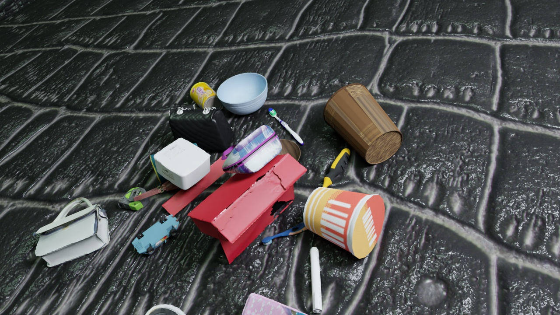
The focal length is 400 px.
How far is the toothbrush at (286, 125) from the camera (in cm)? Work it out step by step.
Edges: (268, 108), (303, 144)
Real size parallel to the image plane ≈ 13.7 cm
Apparent size = √((303 - 268)² + (144 - 108)²) = 50 px
Distance from the camera = focal length · real size / apparent size = 400 · 13.7 / 50 = 109.6 cm
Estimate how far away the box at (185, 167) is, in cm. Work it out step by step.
Edges: (162, 148), (203, 177)
Real size parallel to the image plane ≈ 12.2 cm
Apparent size = √((203 - 162)² + (177 - 148)²) = 50 px
Distance from the camera = focal length · real size / apparent size = 400 · 12.2 / 50 = 97.6 cm
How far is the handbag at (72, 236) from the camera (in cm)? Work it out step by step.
Edges: (35, 249), (108, 218)
Real size parallel to the image plane ≈ 19.0 cm
Apparent size = √((108 - 35)² + (249 - 218)²) = 79 px
Distance from the camera = focal length · real size / apparent size = 400 · 19.0 / 79 = 96.2 cm
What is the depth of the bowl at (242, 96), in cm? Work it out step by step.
Edges: (216, 93), (267, 93)
Real size parallel to the image plane ≈ 15.0 cm
Apparent size = 267 - 216 = 51 px
Distance from the camera = focal length · real size / apparent size = 400 · 15.0 / 51 = 117.6 cm
